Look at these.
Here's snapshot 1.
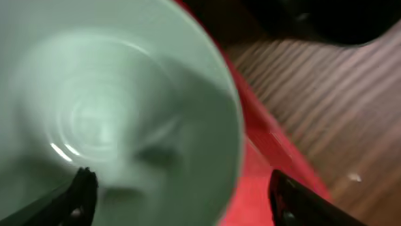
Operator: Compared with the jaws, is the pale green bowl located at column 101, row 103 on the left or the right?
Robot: left
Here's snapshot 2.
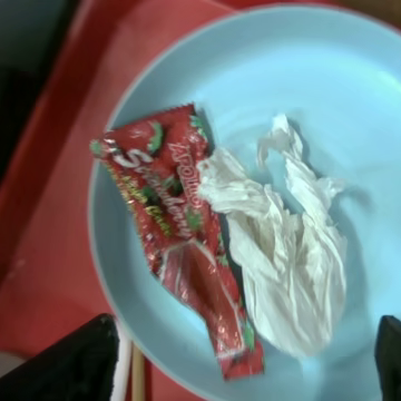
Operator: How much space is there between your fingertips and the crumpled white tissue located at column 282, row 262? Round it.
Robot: 7 centimeters
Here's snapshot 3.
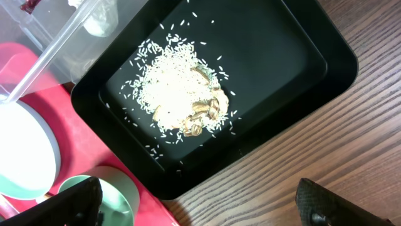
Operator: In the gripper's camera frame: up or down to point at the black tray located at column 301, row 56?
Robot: up
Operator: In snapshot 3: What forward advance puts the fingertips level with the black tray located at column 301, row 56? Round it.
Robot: 16 centimeters
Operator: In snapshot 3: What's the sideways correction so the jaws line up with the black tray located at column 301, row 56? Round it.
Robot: 11 centimeters to the right
